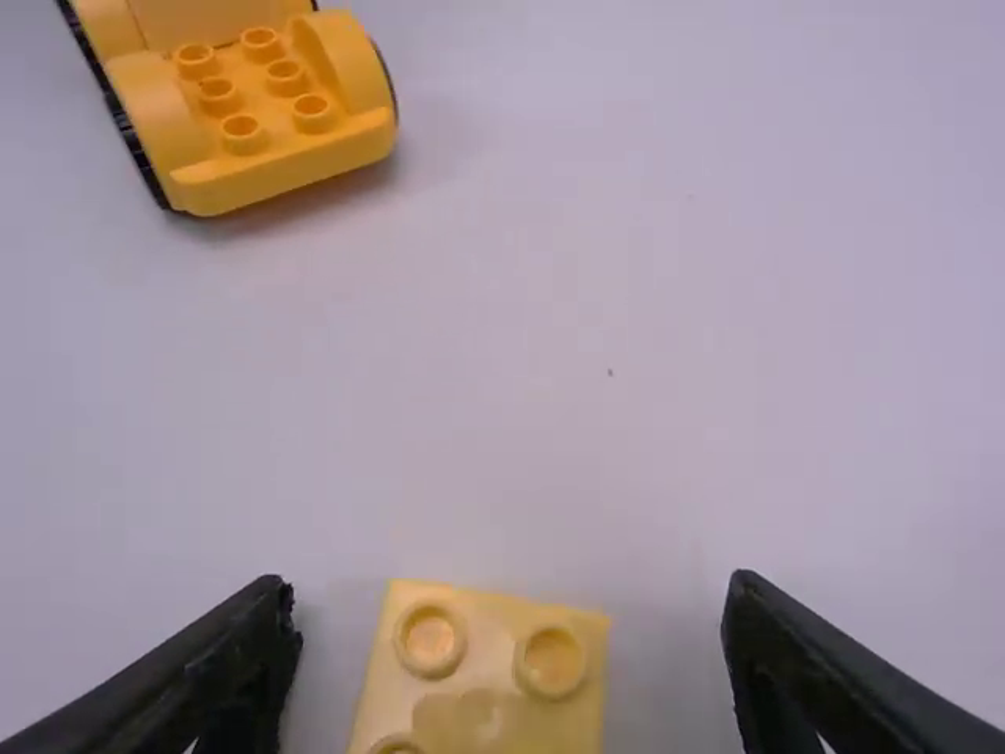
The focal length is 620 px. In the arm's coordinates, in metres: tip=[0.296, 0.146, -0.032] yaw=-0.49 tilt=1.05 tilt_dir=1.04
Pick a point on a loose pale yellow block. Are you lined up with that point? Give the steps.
Loose pale yellow block: at (490, 668)
Going straight down, the gripper lands at: (508, 610)
Offset right in the image: about -0.004 m
Offset up in the image: about -0.010 m
Image right, in the arm's axes = (cos(yaw), sin(yaw)) = (cos(-0.49), sin(-0.49)) = (0.882, -0.471)
Image up, in the arm's axes = (-sin(yaw), cos(yaw)) = (0.471, 0.882)
Move = offset right * image right + offset up * image up = -0.004 * (0.882, -0.471) + (-0.010) * (0.471, 0.882) = (-0.008, -0.007) m
Target = tip + move = (0.296, 0.146) + (-0.008, -0.007) = (0.288, 0.139) m
Distance to move = sqrt((-0.008)^2 + (-0.007)^2) = 0.011 m
Lined up (within 0.02 m)? 0.011 < 0.02, so yes
